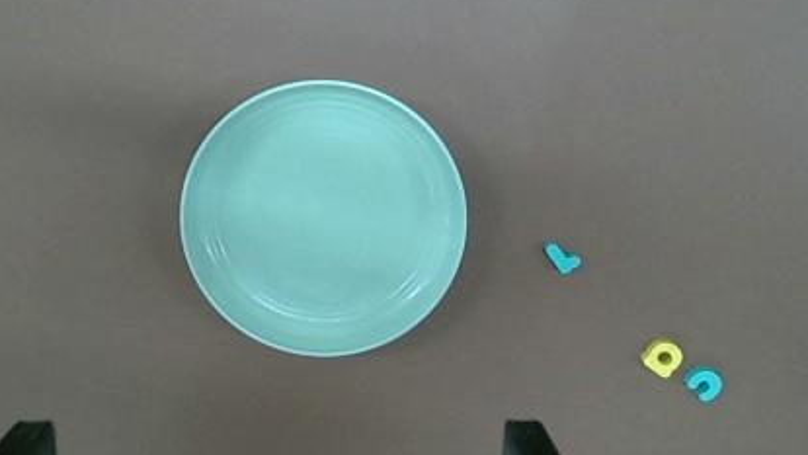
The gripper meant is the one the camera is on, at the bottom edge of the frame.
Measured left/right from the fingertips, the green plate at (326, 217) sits 0.7 centimetres right.
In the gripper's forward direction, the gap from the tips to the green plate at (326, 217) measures 38.0 centimetres.
